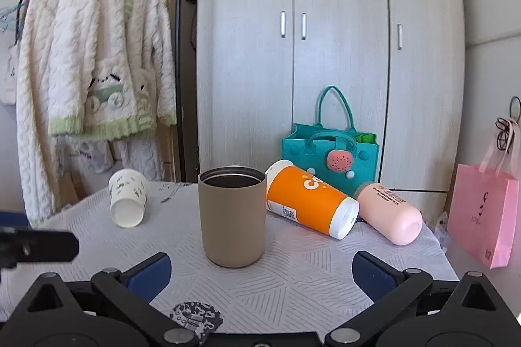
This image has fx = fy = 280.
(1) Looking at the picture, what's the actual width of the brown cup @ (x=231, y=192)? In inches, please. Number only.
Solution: 2.8
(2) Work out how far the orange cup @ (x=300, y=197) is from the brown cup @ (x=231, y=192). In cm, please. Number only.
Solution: 14.0
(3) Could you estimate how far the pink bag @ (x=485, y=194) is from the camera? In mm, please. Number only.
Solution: 673
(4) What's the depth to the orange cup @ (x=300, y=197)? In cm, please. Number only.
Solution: 39.0
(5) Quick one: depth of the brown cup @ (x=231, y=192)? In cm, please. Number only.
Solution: 27.9
